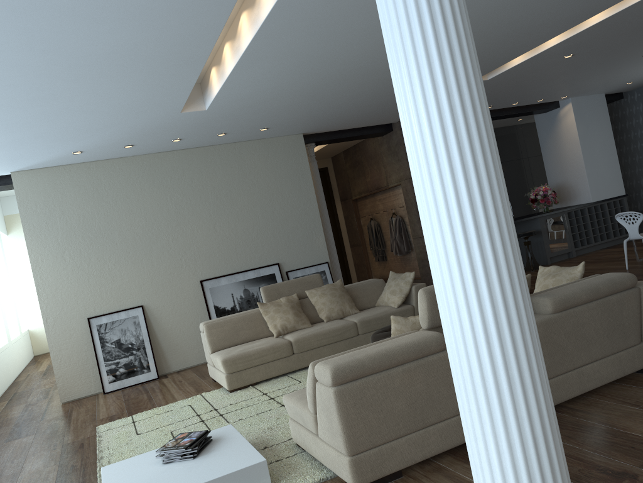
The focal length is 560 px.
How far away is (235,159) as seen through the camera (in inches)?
320

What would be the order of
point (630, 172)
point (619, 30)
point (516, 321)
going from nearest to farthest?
point (516, 321), point (619, 30), point (630, 172)

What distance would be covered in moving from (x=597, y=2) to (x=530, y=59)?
5.52 ft

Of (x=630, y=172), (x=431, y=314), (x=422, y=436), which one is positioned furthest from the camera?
(x=630, y=172)

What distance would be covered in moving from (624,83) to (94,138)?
31.0ft

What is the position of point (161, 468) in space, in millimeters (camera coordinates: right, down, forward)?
(-992, 1405, 3457)

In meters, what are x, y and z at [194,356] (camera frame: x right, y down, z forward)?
(-1.75, 1.59, 7.71)

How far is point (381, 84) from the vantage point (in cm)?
661

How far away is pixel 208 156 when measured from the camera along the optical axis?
798cm

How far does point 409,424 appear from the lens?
121 inches

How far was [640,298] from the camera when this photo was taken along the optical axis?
3830 millimetres

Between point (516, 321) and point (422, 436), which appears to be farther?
point (422, 436)

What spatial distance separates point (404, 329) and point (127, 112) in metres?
3.67

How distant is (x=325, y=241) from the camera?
8.58m

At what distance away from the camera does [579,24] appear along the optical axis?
6146 mm

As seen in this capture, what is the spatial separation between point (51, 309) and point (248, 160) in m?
3.32

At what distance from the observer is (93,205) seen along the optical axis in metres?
7.36

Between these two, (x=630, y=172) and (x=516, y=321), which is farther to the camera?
(x=630, y=172)

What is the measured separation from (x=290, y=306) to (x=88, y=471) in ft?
9.19

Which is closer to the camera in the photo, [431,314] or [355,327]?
[431,314]

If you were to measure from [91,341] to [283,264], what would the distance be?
2814 mm

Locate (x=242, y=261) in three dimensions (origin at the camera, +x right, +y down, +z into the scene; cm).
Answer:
(-115, 30, 805)

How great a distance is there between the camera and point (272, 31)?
4274 millimetres
